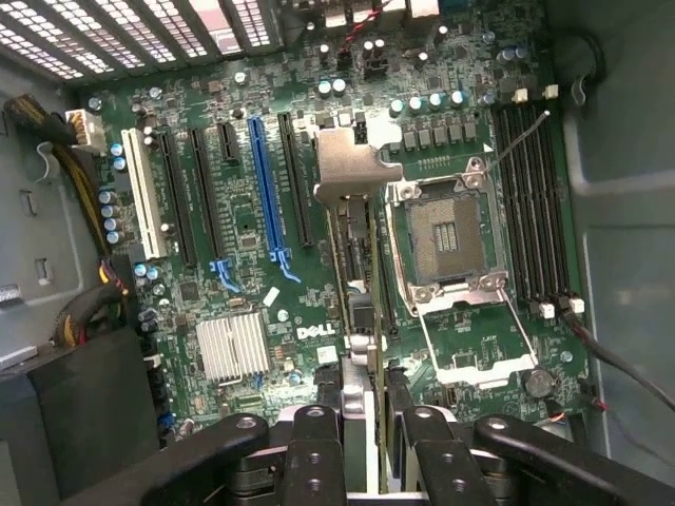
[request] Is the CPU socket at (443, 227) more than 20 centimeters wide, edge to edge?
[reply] no
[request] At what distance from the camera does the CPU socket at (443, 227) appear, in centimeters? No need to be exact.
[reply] 29
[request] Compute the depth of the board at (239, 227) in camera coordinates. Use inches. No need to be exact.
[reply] 11
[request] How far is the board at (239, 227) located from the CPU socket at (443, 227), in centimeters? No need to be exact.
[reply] 14
